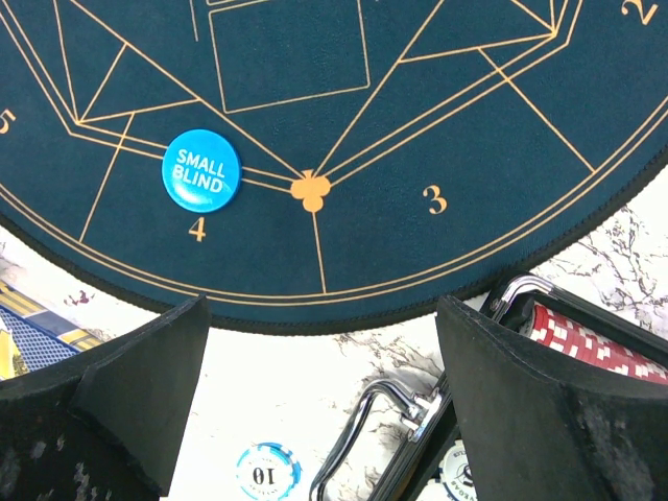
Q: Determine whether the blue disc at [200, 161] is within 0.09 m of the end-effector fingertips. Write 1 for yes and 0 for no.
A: 0
